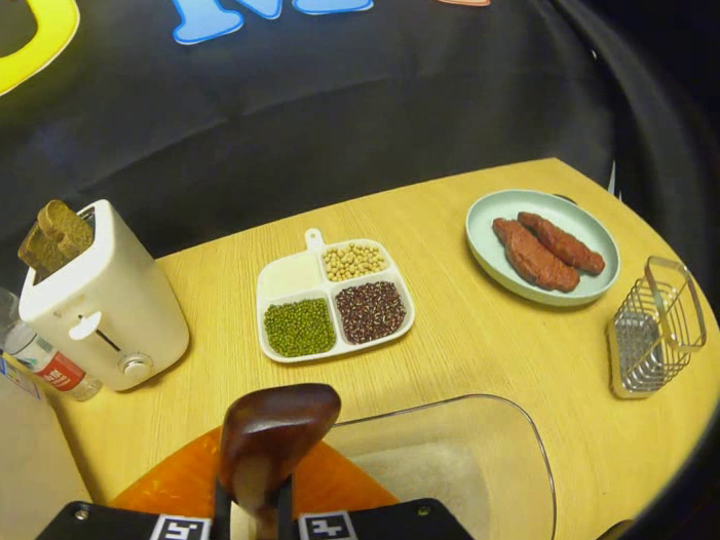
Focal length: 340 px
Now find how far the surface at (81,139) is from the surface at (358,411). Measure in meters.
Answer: That's roughly 0.550 m.
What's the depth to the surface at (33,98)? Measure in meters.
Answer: The depth is 0.239 m.
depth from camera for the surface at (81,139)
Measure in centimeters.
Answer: Looks like 32.7 cm.
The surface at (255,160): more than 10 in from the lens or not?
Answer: Yep
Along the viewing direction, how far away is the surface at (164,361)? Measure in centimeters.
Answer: That's 28.5 cm.
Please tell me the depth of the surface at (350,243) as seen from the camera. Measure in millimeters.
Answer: Depth: 402 mm.
